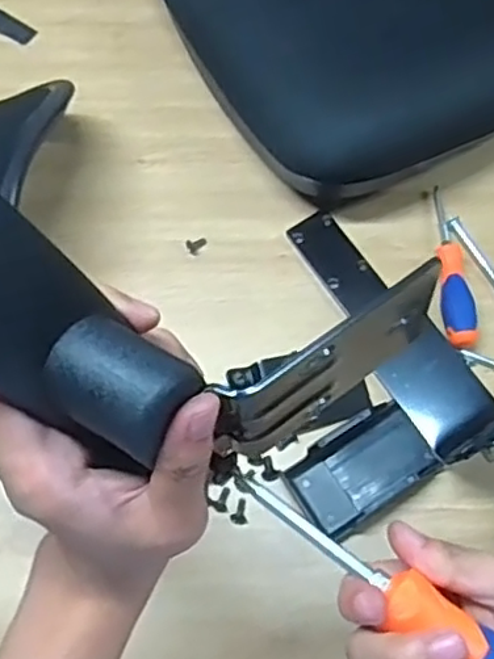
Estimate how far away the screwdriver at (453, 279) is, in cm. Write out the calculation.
Edges: (436, 188), (464, 350)
Physical span parallel to the image plane ≈ 16.5 cm
Span in the image = sqrt((464 - 436)^2 + (350 - 188)^2) = 164 px
Focal length ≈ 740 px
Distance = focal length * physical span / span in the image = 740 * 16.5 / 164 = 74.5 cm
